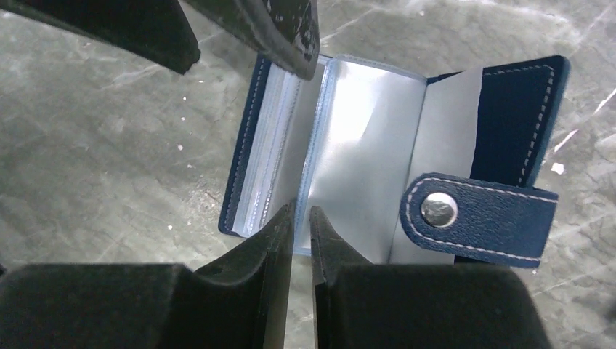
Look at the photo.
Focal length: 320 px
Q: Under 7 centimeters from the camera, the point at (156,61)?
A: nope
Q: Find the depth of the point at (349,200). Roughly is fine.
A: 15 centimeters
Q: Let me know the depth of the point at (497,33). Roughly is fine.
A: 17 centimeters
Q: Please identify which of the point at (556,75) and the point at (339,48) is nearest the camera.
A: the point at (556,75)
Q: I want to know how far the point at (237,126) is from the camera. Roughly is fine.
A: 17 centimeters
Q: Distance of the point at (595,105) from the lens? Roughly is fine.
A: 17 centimeters
